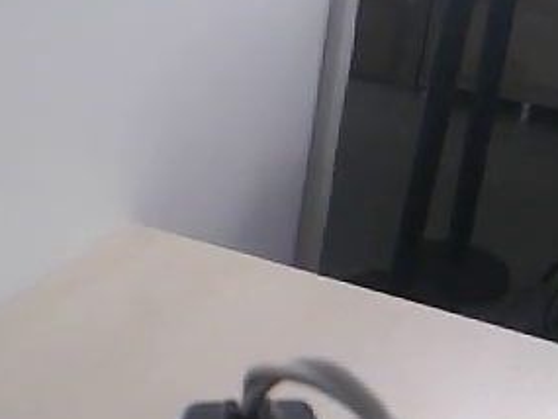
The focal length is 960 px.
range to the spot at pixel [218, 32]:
108 centimetres
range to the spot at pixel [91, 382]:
73 centimetres
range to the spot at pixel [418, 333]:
87 centimetres
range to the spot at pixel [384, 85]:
401 centimetres
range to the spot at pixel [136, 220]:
101 centimetres
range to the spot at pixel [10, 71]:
75 centimetres
